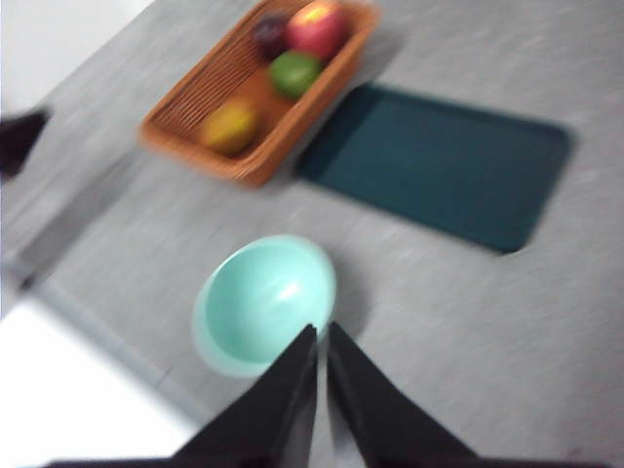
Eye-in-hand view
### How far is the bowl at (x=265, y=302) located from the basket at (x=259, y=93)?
0.316 m

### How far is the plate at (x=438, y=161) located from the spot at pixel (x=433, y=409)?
0.255 m

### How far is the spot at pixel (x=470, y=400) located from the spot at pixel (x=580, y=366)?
0.089 m

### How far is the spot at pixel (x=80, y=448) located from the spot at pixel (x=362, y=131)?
0.435 m

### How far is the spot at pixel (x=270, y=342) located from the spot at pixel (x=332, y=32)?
0.380 m

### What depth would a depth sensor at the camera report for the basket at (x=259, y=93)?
0.602 m

